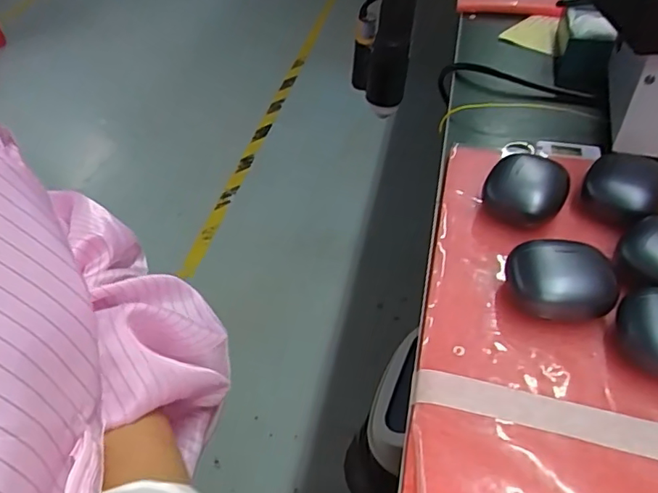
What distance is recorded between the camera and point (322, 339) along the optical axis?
4.284 feet

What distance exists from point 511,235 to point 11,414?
301 millimetres

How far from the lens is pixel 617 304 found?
0.291 meters

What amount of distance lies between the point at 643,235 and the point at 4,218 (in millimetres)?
317

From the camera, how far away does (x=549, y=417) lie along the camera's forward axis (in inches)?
10.37

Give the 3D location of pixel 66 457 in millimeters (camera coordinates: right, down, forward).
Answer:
(-69, 56, 142)

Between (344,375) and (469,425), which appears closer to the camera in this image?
(469,425)

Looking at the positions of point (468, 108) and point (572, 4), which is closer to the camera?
point (468, 108)

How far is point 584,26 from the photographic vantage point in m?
0.494

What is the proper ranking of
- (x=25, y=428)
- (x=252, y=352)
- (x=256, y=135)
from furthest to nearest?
(x=256, y=135)
(x=252, y=352)
(x=25, y=428)

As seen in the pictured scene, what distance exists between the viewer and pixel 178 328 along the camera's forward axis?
0.249 metres

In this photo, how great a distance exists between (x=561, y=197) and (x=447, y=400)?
6.70 inches

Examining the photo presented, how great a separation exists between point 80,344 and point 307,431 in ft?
3.627

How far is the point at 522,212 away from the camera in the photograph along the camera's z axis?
348 millimetres

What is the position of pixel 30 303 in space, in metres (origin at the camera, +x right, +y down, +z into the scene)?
(-0.075, 0.014, 0.135)

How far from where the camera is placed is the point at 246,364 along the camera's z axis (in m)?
1.298

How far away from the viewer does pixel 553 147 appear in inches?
16.56

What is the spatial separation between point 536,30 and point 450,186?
0.291 meters

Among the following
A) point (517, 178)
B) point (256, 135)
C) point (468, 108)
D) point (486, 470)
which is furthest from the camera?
point (256, 135)

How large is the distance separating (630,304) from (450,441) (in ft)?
0.402

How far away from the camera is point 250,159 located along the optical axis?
1.773m

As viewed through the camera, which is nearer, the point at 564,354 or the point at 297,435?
the point at 564,354

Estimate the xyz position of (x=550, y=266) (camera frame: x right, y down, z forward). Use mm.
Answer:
(122, 11, 295)
